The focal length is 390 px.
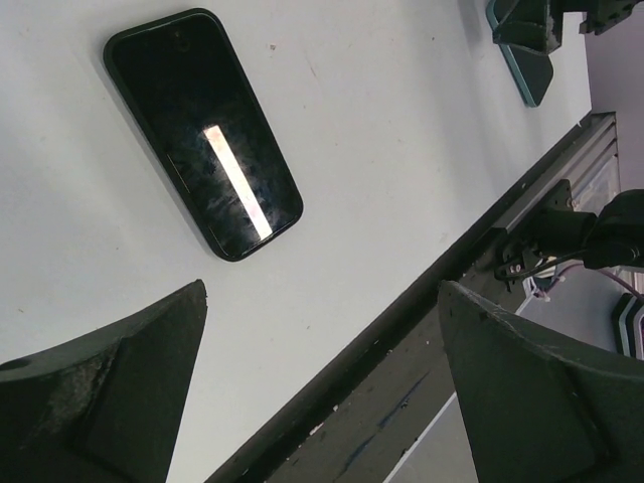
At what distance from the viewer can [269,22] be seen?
0.27 meters

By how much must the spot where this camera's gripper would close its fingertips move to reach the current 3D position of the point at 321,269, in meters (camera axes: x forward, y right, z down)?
(0.178, -0.002, 0.003)

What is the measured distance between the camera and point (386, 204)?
14.39 inches

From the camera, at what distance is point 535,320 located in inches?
22.51

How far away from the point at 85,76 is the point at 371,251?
0.25 meters

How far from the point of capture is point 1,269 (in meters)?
0.20

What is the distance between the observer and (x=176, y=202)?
0.25 m

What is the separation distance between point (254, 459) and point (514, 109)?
18.78 inches

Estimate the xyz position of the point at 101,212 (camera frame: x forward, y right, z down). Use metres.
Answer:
(0.225, -0.129, -0.018)

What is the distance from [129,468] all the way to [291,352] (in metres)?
0.23

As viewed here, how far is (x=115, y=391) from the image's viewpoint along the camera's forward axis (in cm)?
8.5

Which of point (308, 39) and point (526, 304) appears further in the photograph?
point (526, 304)

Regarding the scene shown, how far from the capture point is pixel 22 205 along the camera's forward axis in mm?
202

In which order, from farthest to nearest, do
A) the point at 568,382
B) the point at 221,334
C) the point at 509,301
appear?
the point at 509,301 → the point at 221,334 → the point at 568,382

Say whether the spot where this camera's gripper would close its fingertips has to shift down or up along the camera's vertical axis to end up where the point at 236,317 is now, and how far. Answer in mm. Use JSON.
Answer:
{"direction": "down", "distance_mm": 35}

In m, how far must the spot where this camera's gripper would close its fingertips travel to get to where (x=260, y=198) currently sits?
0.14

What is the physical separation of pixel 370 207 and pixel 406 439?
25.2 cm

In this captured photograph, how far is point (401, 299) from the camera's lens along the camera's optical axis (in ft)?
1.31

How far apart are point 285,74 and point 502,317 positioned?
245 mm

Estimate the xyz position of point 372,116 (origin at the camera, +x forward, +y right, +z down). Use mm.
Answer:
(342, 41, -112)

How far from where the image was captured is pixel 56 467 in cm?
7.0

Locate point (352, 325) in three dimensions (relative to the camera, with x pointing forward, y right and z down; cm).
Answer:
(35.7, 2.5, 7.3)

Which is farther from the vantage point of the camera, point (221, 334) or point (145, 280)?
point (221, 334)

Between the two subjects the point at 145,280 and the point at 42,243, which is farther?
the point at 145,280

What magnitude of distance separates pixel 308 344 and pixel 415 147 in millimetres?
211

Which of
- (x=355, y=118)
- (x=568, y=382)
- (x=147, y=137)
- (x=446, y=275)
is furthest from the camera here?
(x=446, y=275)

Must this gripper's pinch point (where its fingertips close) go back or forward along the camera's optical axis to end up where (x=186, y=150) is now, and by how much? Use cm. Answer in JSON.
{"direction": "forward", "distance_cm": 9.1}
